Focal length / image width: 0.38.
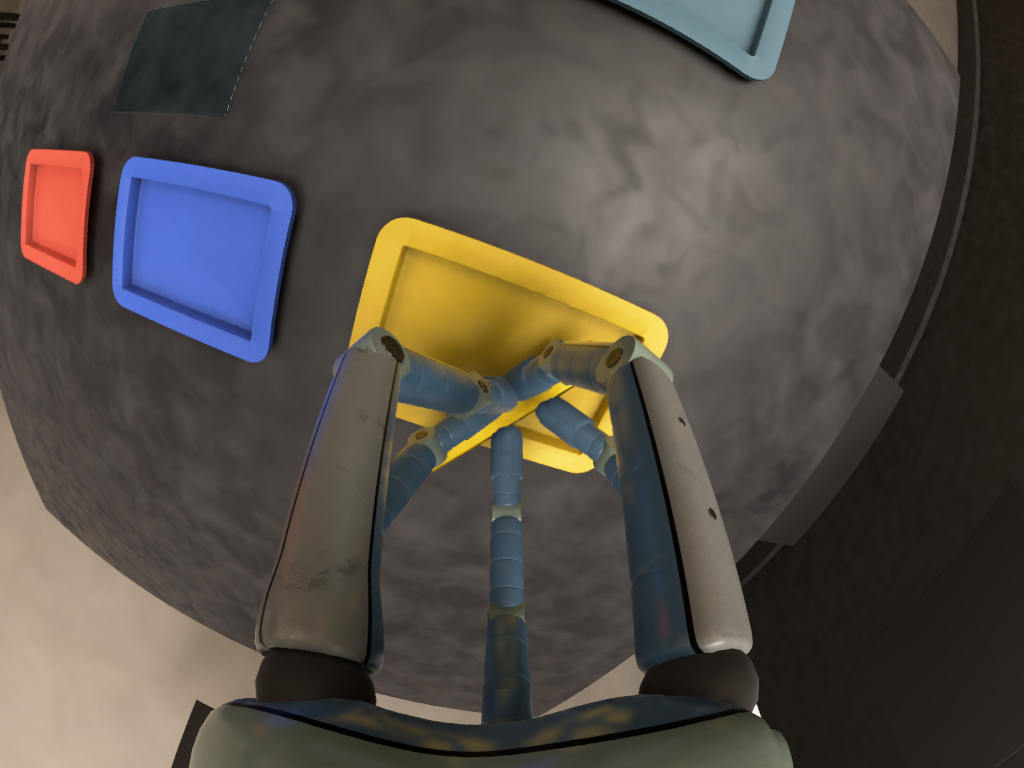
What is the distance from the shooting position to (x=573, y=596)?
30.3 cm

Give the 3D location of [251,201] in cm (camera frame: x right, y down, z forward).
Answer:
(-13.2, -9.2, 15.1)

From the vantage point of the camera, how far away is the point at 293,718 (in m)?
0.021

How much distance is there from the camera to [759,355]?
0.206m

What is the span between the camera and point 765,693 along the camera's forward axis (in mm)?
989

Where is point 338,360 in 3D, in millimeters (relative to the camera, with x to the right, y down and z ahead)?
(-41, -6, 85)

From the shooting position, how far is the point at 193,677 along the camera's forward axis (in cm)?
78.0

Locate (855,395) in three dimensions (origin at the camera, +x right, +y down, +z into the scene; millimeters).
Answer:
(270, 9, 221)

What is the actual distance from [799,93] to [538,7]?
0.506 ft

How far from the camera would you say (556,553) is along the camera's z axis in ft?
0.901

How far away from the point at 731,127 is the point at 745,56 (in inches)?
1.69

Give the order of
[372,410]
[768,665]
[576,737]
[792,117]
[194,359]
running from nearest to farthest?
[576,737] < [372,410] < [792,117] < [194,359] < [768,665]

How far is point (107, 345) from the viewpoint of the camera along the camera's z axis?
0.192m

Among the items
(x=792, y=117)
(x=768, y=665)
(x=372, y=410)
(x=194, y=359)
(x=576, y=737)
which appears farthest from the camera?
(x=768, y=665)

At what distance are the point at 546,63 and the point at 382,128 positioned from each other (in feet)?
0.278

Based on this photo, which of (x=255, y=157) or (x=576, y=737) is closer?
(x=576, y=737)

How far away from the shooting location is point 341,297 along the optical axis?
0.619ft

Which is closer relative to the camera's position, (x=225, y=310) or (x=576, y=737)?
(x=576, y=737)

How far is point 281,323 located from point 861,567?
5.641 feet

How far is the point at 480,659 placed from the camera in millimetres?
361

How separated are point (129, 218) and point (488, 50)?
0.241 m

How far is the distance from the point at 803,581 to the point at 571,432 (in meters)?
1.697
